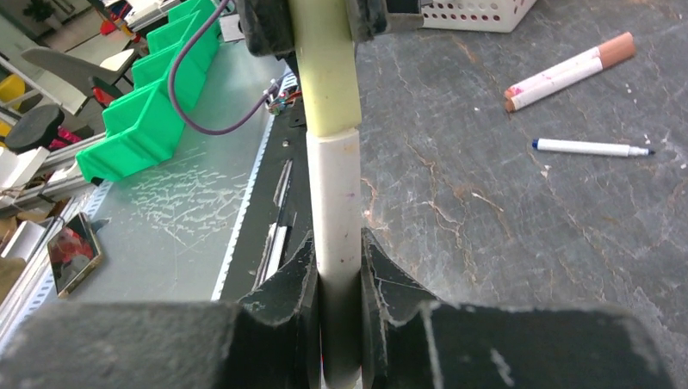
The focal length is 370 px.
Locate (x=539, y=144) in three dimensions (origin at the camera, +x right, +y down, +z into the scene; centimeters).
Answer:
(17.5, -4.5, 33.0)

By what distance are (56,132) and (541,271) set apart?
2.487 metres

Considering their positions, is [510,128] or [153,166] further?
[153,166]

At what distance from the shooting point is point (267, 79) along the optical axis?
2.106 ft

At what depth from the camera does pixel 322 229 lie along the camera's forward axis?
9.5cm

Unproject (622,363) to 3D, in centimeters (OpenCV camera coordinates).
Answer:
(2.4, 1.4, 3.1)

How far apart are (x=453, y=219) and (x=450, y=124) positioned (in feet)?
0.393

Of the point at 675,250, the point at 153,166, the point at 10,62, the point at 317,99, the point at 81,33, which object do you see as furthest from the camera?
the point at 81,33

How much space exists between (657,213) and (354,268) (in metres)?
0.275

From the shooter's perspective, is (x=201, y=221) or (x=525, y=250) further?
(x=201, y=221)

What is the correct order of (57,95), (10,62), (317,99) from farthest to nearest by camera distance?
1. (10,62)
2. (57,95)
3. (317,99)

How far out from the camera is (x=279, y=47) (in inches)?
2.70

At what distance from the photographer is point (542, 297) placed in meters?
0.265

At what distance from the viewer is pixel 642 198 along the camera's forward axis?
272mm

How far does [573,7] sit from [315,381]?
0.497 m

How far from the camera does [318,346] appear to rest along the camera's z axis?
94mm

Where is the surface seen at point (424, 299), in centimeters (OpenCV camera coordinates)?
(1.7, 2.3, 8.1)

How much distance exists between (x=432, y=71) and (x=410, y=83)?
0.031 m

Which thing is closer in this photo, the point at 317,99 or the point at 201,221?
the point at 317,99

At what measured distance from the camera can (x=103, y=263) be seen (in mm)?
536

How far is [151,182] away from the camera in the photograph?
613mm

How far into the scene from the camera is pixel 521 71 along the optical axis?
15.63 inches

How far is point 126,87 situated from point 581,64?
3.096 meters
